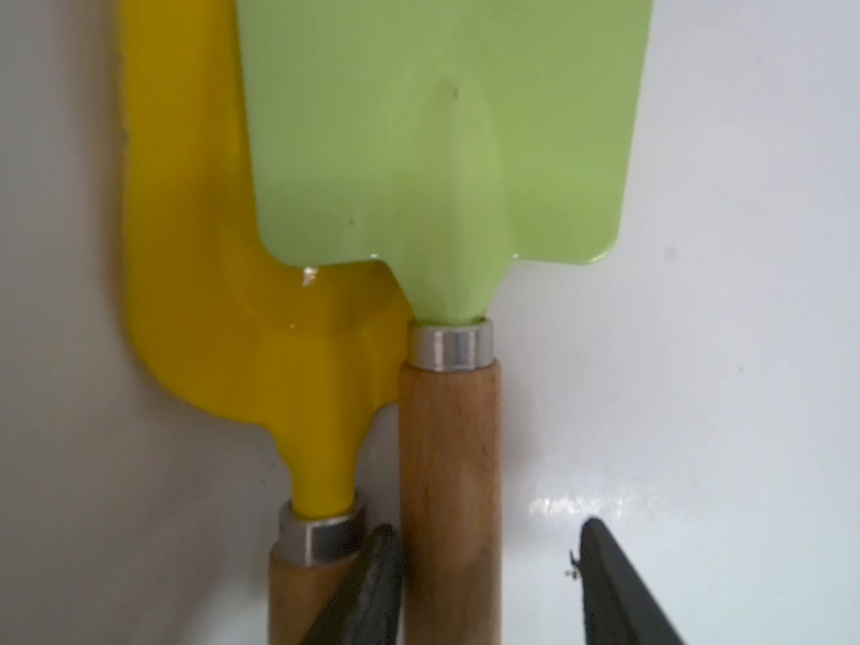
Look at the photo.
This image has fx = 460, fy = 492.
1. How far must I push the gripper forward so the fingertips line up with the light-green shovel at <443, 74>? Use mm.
about 24mm
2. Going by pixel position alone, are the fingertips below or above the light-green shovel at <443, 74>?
below
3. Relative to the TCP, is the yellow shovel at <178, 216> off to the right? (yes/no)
no
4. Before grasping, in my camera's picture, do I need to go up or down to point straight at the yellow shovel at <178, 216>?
up
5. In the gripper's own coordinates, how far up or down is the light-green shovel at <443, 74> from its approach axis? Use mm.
82mm up
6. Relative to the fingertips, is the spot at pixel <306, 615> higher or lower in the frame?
lower
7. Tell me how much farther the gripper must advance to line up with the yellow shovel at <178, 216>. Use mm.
about 16mm
